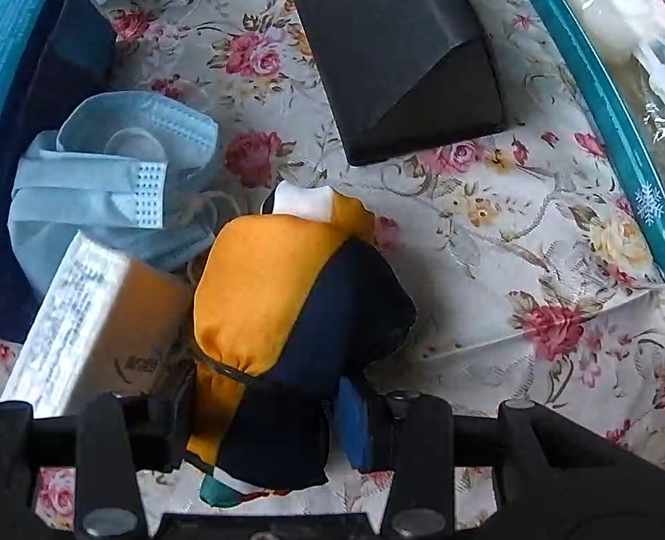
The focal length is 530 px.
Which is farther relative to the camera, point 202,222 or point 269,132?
point 269,132

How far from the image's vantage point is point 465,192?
0.182 m

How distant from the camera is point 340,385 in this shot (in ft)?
0.432

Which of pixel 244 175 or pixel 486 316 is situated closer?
pixel 486 316

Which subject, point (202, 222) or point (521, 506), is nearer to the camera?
point (521, 506)

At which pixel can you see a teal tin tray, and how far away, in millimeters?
(579, 60), 192 millimeters

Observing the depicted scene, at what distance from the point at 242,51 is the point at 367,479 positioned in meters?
0.175

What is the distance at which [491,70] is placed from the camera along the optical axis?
14.8cm

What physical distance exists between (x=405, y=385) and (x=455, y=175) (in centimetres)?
7.6

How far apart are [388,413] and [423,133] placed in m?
0.104

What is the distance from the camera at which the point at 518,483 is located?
2.96 inches

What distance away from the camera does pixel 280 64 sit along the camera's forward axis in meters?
0.205

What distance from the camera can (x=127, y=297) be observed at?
138 mm

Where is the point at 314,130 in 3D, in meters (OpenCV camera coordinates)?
(-0.006, -0.053, 0.195)

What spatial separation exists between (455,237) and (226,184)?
86 mm

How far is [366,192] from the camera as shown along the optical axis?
18.6 cm

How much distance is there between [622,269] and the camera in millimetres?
175

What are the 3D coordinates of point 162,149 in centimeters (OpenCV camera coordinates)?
(-5.6, -4.1, 16.6)
